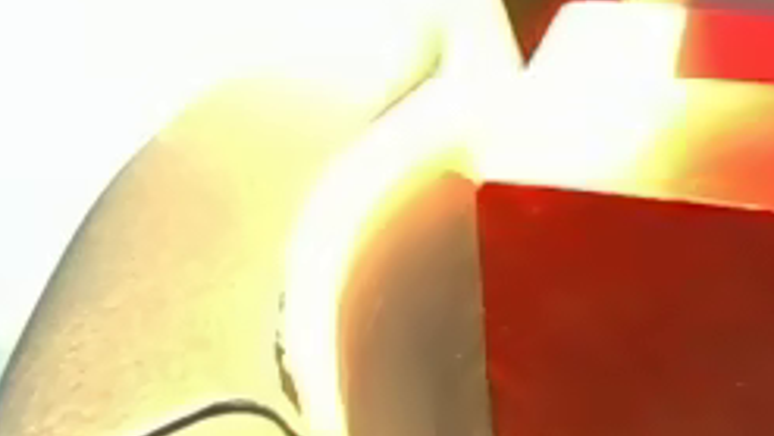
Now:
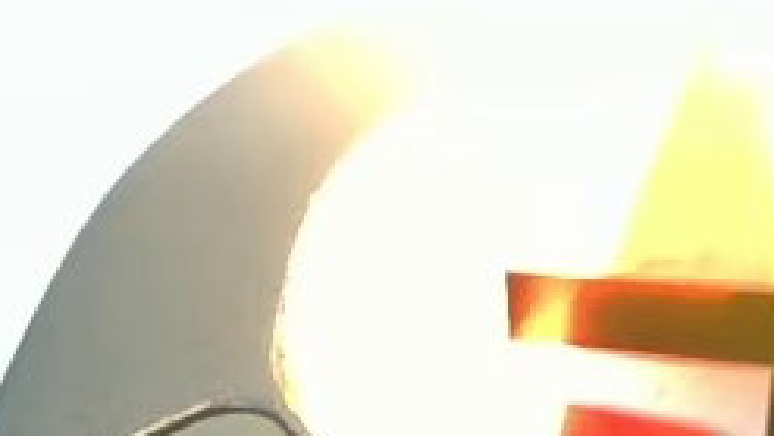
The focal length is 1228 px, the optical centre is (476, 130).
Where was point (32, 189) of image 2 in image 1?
out of view
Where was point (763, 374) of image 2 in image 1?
out of view
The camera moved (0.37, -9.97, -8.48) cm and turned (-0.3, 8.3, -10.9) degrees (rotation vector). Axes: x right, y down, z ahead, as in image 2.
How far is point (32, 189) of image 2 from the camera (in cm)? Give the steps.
Match in image 1: out of view, so can't triangulate
Estimated depth ≈ 23.0 cm
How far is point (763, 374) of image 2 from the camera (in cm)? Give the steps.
Match in image 1: out of view, so can't triangulate
Estimated depth ≈ 21.7 cm
